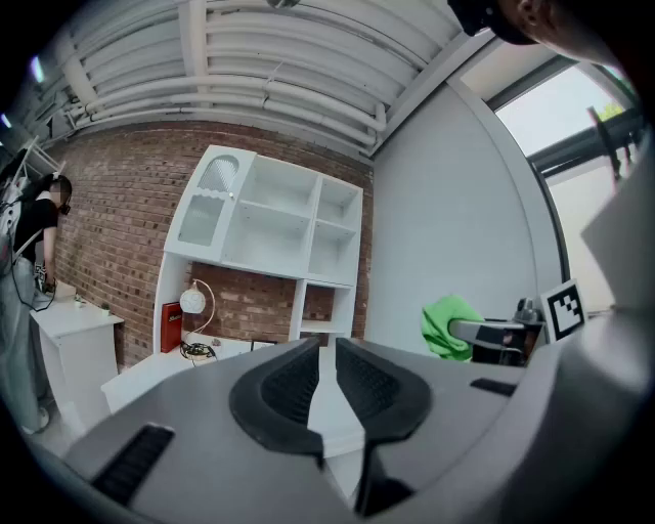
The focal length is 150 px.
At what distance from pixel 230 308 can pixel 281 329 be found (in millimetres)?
360

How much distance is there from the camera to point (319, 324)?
2.991 feet

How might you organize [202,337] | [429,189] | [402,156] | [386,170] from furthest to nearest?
[386,170]
[402,156]
[429,189]
[202,337]

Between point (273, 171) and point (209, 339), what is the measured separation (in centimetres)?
111.7

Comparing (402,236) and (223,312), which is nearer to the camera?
(223,312)

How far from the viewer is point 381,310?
3.515ft

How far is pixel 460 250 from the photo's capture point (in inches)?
25.17

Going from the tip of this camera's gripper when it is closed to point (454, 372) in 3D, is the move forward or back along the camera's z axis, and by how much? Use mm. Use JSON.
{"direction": "back", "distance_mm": 62}

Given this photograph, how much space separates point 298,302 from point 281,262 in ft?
1.010

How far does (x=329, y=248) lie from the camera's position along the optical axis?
111.2 cm

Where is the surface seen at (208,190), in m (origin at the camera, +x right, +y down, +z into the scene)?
(-0.603, -0.363, 0.627)

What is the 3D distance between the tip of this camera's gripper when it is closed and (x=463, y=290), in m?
0.804

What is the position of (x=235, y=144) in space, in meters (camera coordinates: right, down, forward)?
(-0.789, -1.016, 1.025)

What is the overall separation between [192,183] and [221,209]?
238mm

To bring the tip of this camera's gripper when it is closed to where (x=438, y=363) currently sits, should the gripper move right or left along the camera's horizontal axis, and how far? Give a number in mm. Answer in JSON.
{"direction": "right", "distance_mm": 46}

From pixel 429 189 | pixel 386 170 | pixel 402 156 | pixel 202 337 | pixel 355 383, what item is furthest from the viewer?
pixel 386 170

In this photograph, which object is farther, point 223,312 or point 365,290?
point 365,290

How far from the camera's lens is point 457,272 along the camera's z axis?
63.5 centimetres

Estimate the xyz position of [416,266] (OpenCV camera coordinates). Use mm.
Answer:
(546, 26, 878)

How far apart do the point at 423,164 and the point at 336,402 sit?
1.797m

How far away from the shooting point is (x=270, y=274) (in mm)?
827

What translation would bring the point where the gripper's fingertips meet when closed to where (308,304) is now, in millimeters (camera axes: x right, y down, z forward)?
(-141, 242, 946)

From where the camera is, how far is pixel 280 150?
116.4cm

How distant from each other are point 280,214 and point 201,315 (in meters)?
0.819

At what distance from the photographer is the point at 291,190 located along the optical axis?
1.042 meters

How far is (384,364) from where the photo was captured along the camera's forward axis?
67mm

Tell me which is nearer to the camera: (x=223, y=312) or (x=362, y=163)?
(x=223, y=312)
